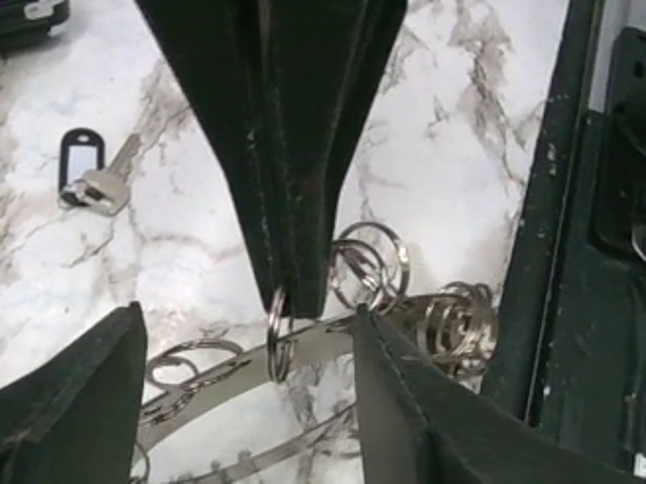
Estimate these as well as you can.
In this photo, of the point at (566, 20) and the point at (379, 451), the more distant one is the point at (566, 20).
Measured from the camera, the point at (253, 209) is 149 mm away.
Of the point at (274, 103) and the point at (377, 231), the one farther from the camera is the point at (377, 231).
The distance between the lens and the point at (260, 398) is 336 mm.
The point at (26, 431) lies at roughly 86 mm from the camera.
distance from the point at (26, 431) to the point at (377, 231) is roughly 320 mm
